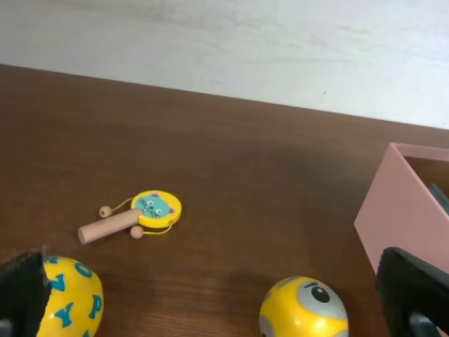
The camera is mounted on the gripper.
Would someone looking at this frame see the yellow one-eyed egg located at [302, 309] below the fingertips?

Yes.

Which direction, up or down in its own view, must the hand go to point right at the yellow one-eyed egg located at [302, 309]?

Go down to aim at the yellow one-eyed egg located at [302, 309].

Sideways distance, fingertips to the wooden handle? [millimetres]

Best guess: 98 millimeters to the left.

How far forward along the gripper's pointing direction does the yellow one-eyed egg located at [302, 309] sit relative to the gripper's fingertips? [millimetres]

78 millimeters ahead.

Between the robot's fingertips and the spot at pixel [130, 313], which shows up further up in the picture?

The robot's fingertips are further up in the picture.

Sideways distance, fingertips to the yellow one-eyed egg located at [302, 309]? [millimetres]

Maybe 54 millimeters to the right.

